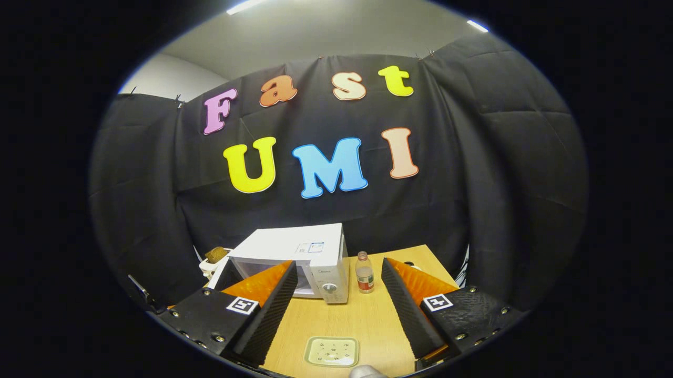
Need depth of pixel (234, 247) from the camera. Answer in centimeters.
87.6 centimeters
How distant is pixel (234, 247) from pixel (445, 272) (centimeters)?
117.2 centimeters
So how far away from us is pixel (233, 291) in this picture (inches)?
3.0 inches
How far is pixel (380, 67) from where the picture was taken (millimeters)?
770 millimeters
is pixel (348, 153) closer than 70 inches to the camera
yes
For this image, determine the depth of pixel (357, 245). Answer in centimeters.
93.4 centimeters
